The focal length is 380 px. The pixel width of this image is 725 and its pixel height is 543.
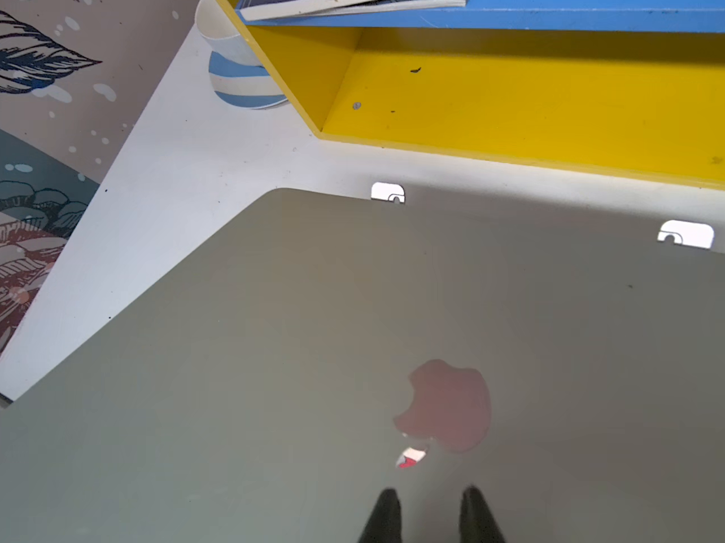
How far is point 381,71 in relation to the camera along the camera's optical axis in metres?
0.43

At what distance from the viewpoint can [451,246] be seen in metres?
0.18

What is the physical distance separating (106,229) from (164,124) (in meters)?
0.15

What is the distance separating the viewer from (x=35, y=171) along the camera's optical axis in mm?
589

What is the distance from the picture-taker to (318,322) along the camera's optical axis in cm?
16.4

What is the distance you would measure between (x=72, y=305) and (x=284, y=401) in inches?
19.24

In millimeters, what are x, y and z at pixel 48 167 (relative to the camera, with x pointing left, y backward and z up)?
(410, -599, 127)

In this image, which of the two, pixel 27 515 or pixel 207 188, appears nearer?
pixel 27 515

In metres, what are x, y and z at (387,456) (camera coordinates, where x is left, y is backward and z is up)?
(-0.008, -0.115, -0.053)

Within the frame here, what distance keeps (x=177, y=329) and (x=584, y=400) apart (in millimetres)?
164

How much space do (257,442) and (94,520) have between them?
48 mm

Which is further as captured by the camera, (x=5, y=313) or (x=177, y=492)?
(x=5, y=313)

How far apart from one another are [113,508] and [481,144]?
1.135 feet

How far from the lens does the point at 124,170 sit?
22.55 inches

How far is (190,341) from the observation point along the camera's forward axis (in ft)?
0.56

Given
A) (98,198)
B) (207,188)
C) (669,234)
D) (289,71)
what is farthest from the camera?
(98,198)

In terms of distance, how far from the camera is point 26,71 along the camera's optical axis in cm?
56.5

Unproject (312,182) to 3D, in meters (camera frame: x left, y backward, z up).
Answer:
(0.049, -0.434, 0.089)

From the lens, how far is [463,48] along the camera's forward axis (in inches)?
15.73

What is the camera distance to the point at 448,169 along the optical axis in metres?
0.37

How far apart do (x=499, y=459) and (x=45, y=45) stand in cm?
70.9

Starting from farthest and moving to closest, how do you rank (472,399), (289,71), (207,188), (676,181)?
(207,188)
(289,71)
(676,181)
(472,399)

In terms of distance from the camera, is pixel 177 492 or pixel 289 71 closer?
pixel 177 492
